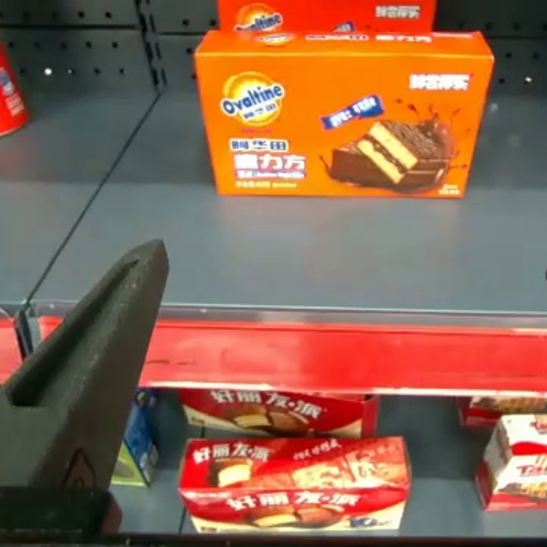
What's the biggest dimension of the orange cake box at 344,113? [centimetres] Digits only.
18.7
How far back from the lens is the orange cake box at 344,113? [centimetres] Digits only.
33.3
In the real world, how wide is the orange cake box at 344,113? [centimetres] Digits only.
10.8
